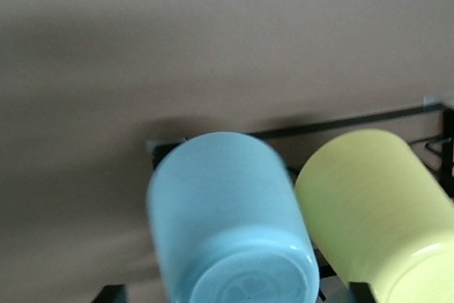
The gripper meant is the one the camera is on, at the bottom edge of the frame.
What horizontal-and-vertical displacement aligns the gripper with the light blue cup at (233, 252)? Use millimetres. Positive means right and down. [-2, -18]
